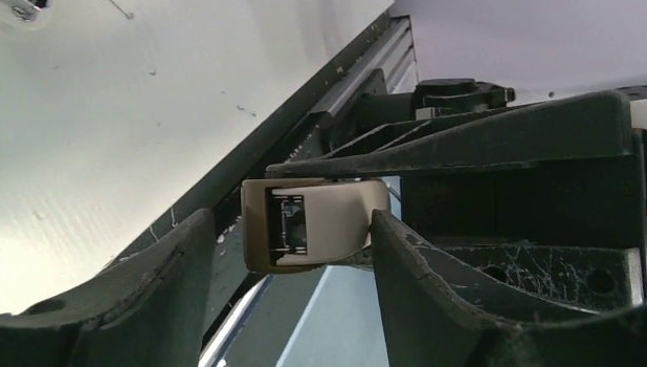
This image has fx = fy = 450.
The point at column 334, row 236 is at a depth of 0.14 m.
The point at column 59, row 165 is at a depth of 0.19 m.
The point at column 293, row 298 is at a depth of 0.37 m.
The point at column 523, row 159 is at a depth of 0.16 m.
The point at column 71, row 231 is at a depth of 0.19 m.
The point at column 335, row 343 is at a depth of 0.45 m.
